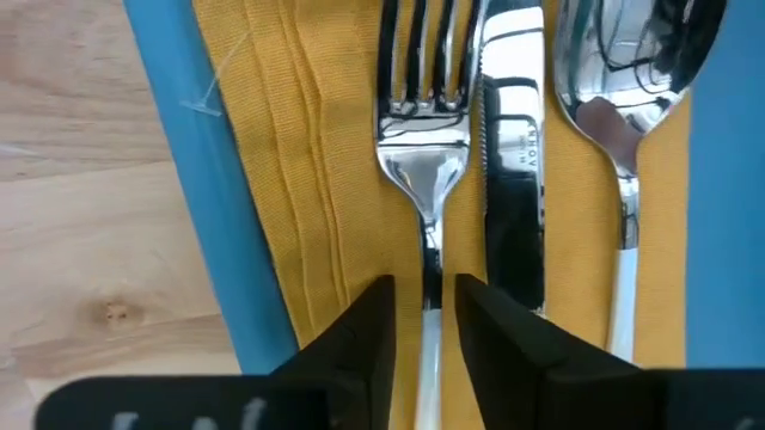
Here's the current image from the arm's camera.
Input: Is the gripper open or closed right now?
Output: The gripper is open, with a gap between its fingers.
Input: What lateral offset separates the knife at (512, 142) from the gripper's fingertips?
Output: right: 22 millimeters
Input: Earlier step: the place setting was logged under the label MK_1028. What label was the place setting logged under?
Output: MK_1028
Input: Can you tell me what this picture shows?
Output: A fork, a knife and a spoon lie side by side on a yellow-orange cloth over a blue surface on a wooden table, with dark gripper fingers reaching in from the bottom edge.
